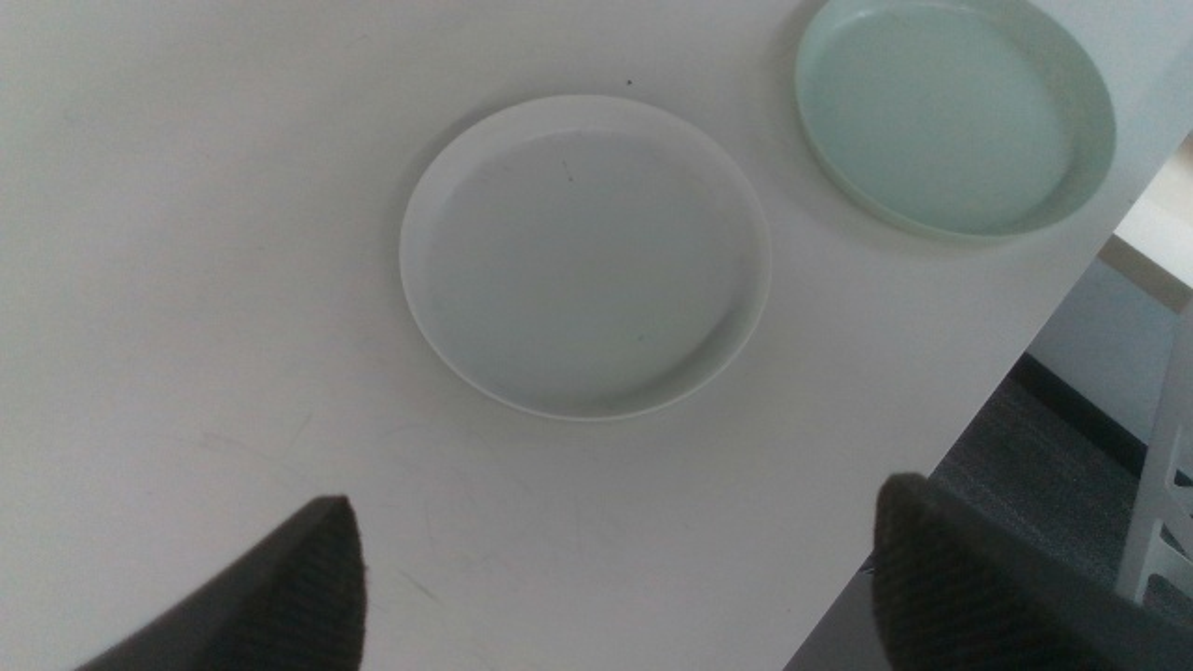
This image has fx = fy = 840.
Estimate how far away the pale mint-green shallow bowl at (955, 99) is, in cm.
50.0
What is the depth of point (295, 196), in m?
0.475
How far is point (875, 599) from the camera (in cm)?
11.9
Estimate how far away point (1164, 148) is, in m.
0.517
